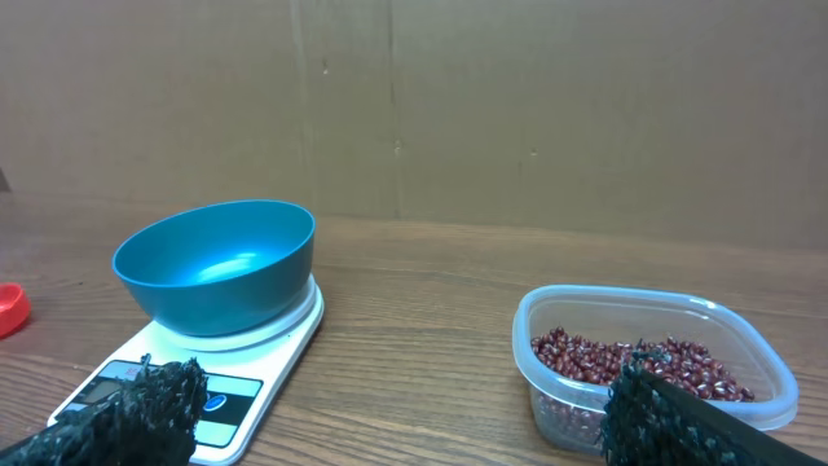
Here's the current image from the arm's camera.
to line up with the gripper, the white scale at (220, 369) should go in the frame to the right.
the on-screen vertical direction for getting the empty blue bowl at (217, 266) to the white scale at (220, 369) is down
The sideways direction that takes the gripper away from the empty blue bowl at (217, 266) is right.
